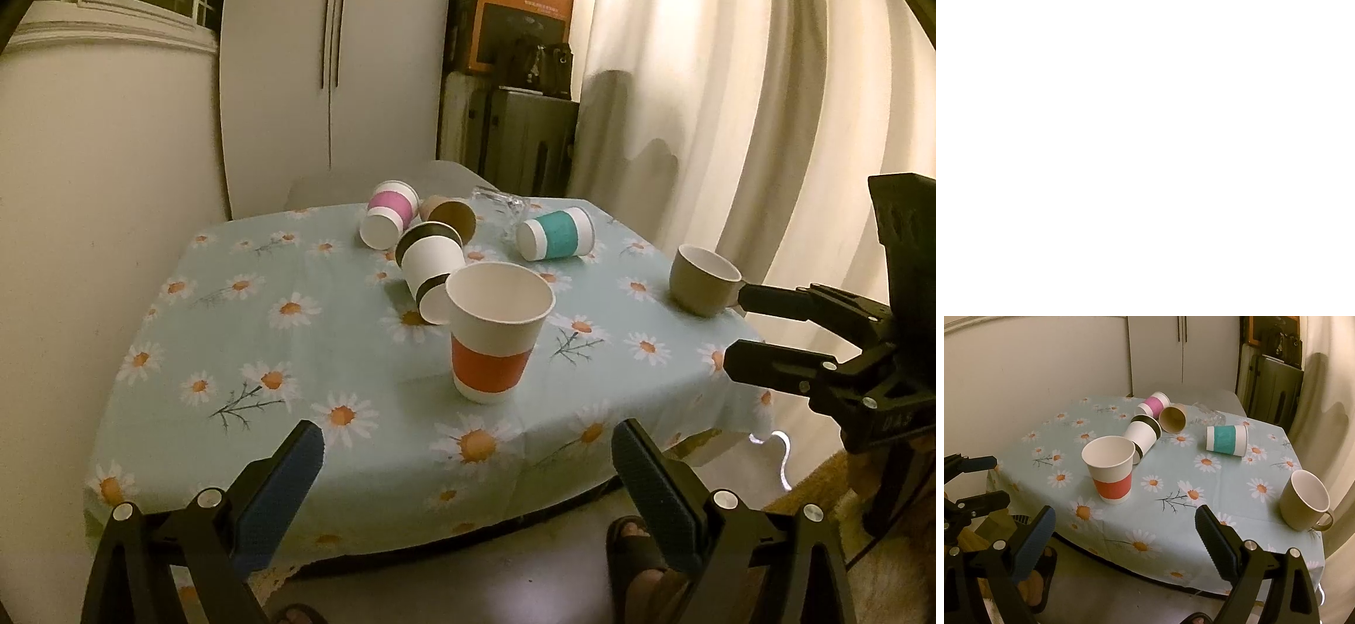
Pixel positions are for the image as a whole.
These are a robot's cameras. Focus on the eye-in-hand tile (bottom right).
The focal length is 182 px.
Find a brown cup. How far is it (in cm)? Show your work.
Position in the image: (1173, 417)
Edges: (1158, 418), (1186, 418)
Size in the image = 1186 - 1158 = 28 px
Real size: about 6.9 cm
Distance = focal length * real size / size in the image = 182 * 6.9 / 28 = 44.9 cm
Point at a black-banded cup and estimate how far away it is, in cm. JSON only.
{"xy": [1144, 436], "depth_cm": 35.0}
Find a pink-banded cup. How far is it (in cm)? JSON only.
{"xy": [1154, 404], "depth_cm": 47.4}
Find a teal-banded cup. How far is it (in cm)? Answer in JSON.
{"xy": [1226, 439], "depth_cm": 33.1}
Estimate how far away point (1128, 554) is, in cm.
27.2
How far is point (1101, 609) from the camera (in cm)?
44.1
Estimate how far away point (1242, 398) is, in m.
1.143
